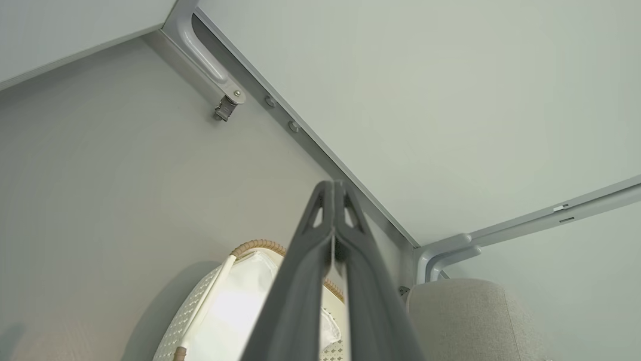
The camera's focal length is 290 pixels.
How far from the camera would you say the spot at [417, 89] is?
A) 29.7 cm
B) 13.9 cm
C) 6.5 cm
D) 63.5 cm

D

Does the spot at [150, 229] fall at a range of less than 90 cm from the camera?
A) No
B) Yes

B

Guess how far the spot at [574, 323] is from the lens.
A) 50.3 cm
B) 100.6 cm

B

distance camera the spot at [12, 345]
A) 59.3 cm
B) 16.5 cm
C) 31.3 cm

C

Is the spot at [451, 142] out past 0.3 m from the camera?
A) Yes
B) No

A

